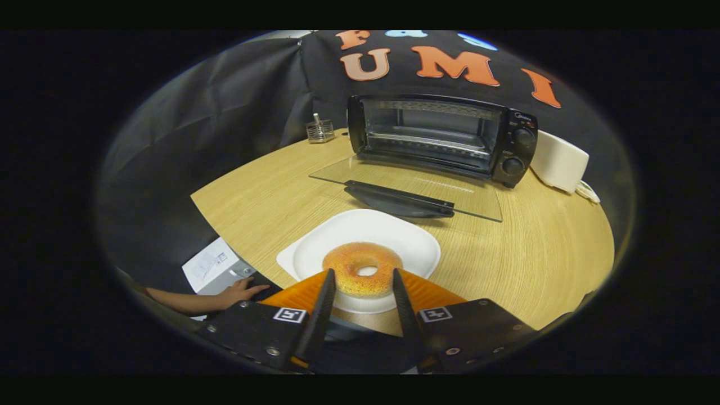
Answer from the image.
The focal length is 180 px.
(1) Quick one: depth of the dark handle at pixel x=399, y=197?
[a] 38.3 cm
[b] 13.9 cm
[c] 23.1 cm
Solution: c
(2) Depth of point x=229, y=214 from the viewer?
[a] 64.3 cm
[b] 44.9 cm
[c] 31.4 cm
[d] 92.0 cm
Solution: c
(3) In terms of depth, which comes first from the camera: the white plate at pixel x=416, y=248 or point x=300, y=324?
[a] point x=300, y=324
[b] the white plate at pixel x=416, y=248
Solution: a
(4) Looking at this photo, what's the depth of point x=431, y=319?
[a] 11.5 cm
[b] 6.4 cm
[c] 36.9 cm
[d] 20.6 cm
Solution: b
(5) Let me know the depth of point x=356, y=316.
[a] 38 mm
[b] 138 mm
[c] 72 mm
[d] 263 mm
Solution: b
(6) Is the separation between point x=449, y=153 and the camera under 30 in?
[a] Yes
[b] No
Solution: a
